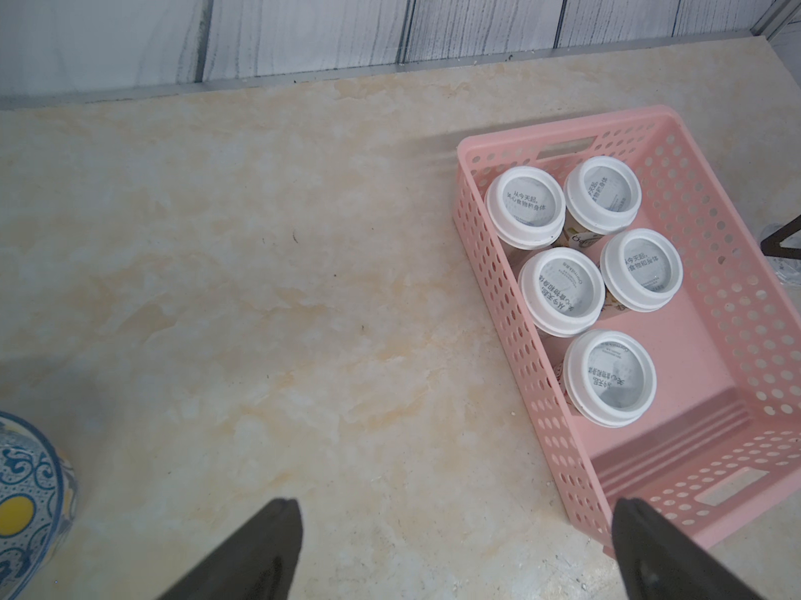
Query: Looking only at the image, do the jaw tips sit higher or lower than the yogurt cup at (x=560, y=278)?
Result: The jaw tips are lower in the image.
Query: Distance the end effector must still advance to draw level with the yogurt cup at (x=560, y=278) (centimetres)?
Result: It's 19.9 cm.
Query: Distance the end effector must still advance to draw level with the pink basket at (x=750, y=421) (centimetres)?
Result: It's 19.8 cm.
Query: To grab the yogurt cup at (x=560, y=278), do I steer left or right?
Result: Confirmed: right.
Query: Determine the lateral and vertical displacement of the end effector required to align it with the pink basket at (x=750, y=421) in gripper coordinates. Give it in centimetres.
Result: It's 31.4 cm right and 16.0 cm down.
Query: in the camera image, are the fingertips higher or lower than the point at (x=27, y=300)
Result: The fingertips are lower in the camera image.
